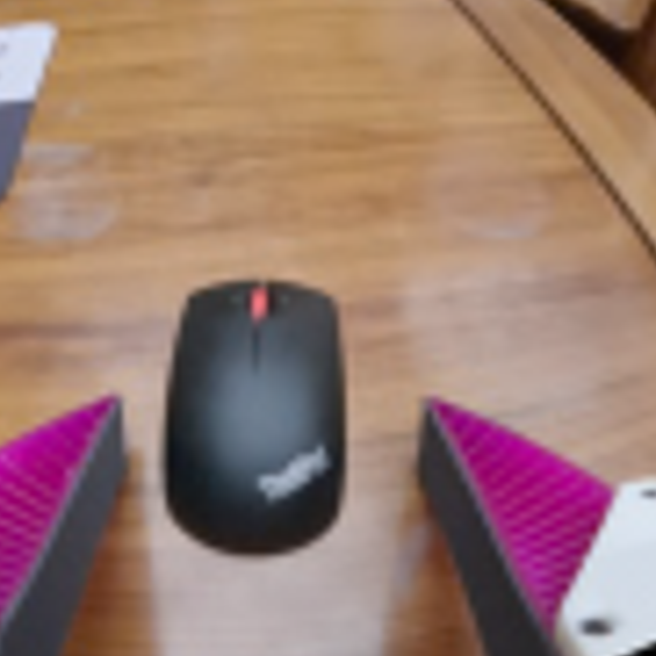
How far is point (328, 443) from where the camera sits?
0.616 ft

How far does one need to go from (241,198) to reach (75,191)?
80 millimetres

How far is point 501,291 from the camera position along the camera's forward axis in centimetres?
25.8

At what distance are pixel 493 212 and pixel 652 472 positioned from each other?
142 millimetres

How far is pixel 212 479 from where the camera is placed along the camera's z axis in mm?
178

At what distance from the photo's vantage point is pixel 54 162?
0.946 ft

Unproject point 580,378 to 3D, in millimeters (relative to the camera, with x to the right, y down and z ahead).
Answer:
(98, 24, 232)

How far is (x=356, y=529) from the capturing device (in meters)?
0.193

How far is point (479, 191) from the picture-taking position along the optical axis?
29.6 cm

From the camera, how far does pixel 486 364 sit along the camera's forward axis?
23.5 cm

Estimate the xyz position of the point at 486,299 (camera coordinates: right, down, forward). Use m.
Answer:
(0.065, -0.010, 0.255)

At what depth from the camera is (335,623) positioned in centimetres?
17.4

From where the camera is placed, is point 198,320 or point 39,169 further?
point 39,169

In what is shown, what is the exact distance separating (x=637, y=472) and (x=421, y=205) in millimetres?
155

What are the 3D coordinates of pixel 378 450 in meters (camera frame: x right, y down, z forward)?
(0.017, 0.042, 0.211)

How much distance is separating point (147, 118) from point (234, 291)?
0.489 ft

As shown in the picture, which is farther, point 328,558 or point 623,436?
point 623,436

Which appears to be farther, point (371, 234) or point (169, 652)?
point (371, 234)

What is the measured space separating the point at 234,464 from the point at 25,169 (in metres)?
0.199

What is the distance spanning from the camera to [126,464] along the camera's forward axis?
0.653 ft

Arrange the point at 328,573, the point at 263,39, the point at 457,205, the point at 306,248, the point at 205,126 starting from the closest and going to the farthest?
the point at 328,573, the point at 306,248, the point at 457,205, the point at 205,126, the point at 263,39

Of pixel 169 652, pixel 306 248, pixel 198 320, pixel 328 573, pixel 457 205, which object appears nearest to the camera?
pixel 169 652

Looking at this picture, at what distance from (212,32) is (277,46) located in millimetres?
49
